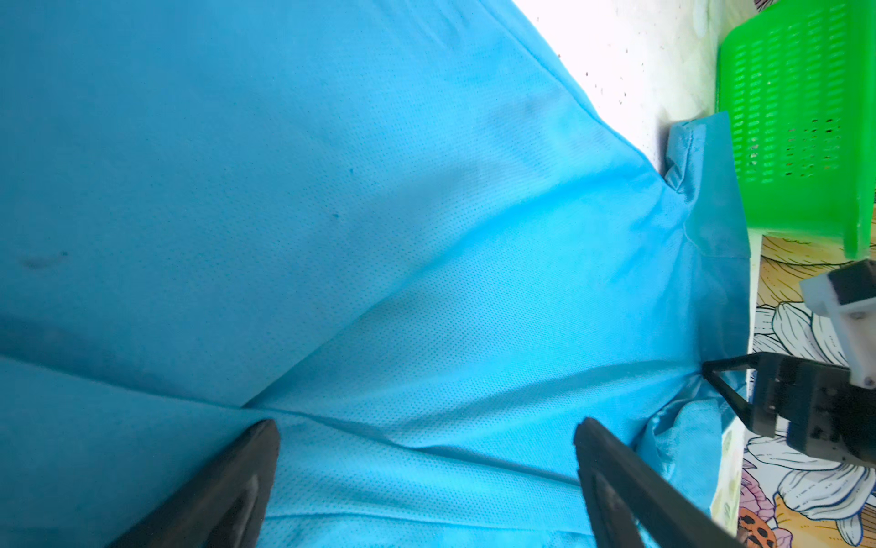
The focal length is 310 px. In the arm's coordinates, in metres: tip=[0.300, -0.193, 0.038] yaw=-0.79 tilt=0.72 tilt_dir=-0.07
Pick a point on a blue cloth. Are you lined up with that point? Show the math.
Blue cloth: at (336, 225)
Going straight down, the gripper lands at: (384, 406)
Offset right in the picture ≈ -0.018 m
Offset up in the picture ≈ 0.063 m
Picture right, in the arm's axes = (cos(yaw), sin(yaw)) = (cos(-0.79), sin(-0.79)) = (0.704, -0.710)
Picture up, in the arm's axes = (-sin(yaw), cos(yaw)) = (0.710, 0.704)
Move = offset right × picture right + offset up × picture up = -0.018 × (0.704, -0.710) + 0.063 × (0.710, 0.704) = (0.032, 0.057) m
Goal = tip + move = (0.300, -0.193) + (0.032, 0.057) = (0.332, -0.136) m
Distance to move = √(0.032² + 0.057²) = 0.065 m
Lined up (within 0.02 m)? 0.065 ≥ 0.02, so no
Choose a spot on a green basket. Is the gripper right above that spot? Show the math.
Green basket: at (792, 50)
Going straight down, the gripper lands at: (384, 406)
Offset right in the picture ≈ 0.379 m
Offset up in the picture ≈ 0.224 m
Picture right, in the arm's axes = (cos(yaw), sin(yaw)) = (cos(-0.79), sin(-0.79)) = (0.704, -0.710)
Picture up, in the arm's axes = (-sin(yaw), cos(yaw)) = (0.710, 0.704)
Move = offset right × picture right + offset up × picture up = 0.379 × (0.704, -0.710) + 0.224 × (0.710, 0.704) = (0.426, -0.111) m
Goal = tip + move = (0.300, -0.193) + (0.426, -0.111) = (0.726, -0.304) m
Distance to move = √(0.426² + (-0.111)²) = 0.440 m
Lined up (within 0.02 m)? 0.440 ≥ 0.02, so no
